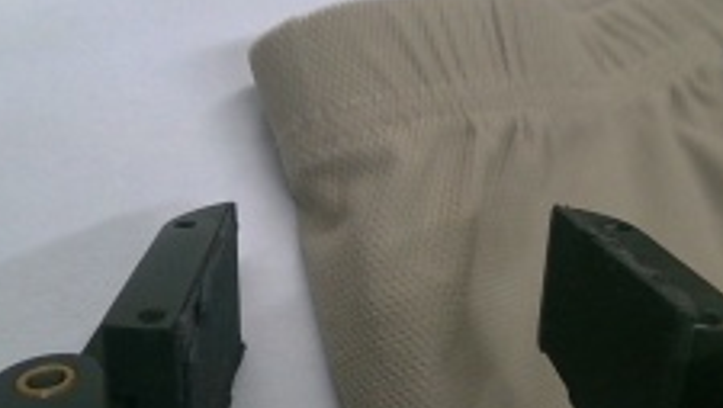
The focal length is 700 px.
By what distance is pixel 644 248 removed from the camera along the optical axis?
0.090 meters

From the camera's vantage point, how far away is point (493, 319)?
0.140m

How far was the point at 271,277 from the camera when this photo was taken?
0.142 metres

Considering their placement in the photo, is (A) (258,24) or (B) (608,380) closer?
(B) (608,380)

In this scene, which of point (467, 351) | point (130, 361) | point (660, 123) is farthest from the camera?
point (660, 123)

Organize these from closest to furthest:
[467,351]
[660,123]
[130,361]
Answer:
[130,361], [467,351], [660,123]

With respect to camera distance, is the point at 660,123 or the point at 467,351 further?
the point at 660,123

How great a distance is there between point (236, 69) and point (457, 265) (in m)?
0.069

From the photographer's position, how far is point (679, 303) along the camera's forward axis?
0.076m

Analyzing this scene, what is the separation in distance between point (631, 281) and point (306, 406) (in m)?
0.069

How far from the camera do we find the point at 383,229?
142 mm

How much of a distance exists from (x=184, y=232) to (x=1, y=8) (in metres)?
0.088

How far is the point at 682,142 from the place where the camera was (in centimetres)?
20.4

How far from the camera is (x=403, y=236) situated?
144mm

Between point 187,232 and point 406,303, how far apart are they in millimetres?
53

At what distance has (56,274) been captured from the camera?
127 mm

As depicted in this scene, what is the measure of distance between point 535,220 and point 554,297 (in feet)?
0.207

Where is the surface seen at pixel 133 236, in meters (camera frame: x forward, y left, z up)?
(0.136, 0.046, -0.006)

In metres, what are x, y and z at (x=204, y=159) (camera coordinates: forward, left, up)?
(0.149, 0.034, 0.010)

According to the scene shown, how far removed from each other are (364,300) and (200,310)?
0.187 ft

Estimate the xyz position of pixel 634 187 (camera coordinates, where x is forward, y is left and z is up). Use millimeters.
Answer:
(187, -71, 4)

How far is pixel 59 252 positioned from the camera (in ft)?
0.423
